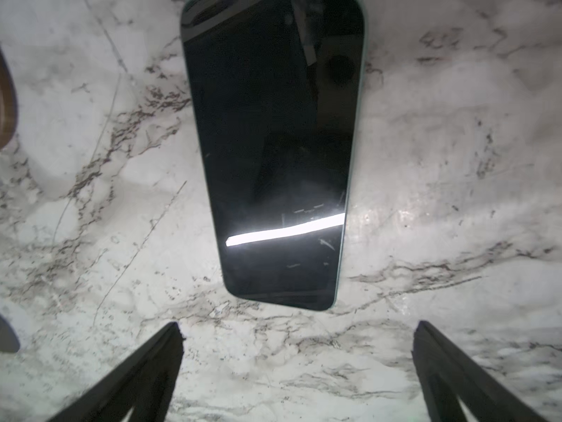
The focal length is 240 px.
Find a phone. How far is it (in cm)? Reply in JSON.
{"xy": [274, 55], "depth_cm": 9.6}
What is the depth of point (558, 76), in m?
0.087
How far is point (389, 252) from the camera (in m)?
0.129
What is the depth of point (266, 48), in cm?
9.5
